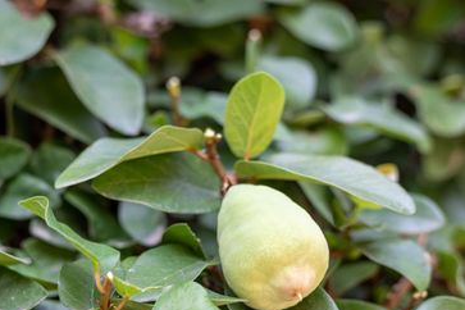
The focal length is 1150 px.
**Need depth of the pale yellow fig located at 269,247 from the camera. (Unit: inches) Digits only.**
18.3

**How wide must the gripper open to fit around the young leaf located at 252,114? (Unit: inches) Digits only.**
1.0

**Estimate the pale yellow fig located at 269,247's real width, not how big it looks in the image. (Unit: inches) Digits only.**
1.7

**Report the longest visible dimension of the young leaf located at 252,114. (Unit: inches) Digits only.**
1.6

**What would a ruler say the green leaf located at 332,177 is, lengthwise? (Unit: inches) Digits only.**
3.2

